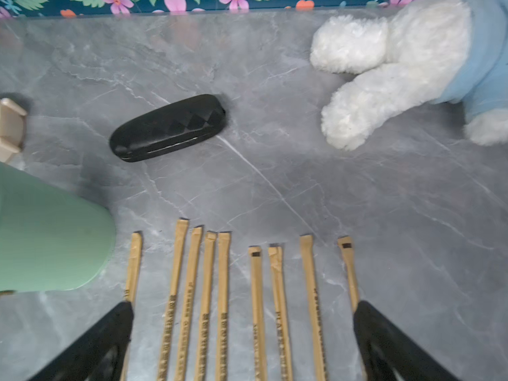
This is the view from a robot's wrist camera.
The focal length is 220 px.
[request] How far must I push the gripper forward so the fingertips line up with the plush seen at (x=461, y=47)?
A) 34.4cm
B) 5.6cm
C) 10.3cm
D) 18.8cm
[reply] D
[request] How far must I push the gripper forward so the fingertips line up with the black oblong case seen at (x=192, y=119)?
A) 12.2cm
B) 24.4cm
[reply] B
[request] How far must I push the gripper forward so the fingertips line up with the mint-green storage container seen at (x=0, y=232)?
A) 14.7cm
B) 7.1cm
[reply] B
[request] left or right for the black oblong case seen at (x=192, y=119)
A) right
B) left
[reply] B
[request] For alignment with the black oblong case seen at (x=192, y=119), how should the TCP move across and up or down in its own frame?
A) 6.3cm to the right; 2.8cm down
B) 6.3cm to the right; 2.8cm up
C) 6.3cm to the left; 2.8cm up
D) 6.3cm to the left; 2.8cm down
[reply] C
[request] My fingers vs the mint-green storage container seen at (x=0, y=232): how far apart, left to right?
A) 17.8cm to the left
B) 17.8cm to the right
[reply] A
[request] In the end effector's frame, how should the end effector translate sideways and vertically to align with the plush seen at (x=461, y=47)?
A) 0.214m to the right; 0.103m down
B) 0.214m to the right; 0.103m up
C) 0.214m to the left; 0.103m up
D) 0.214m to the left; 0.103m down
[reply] B
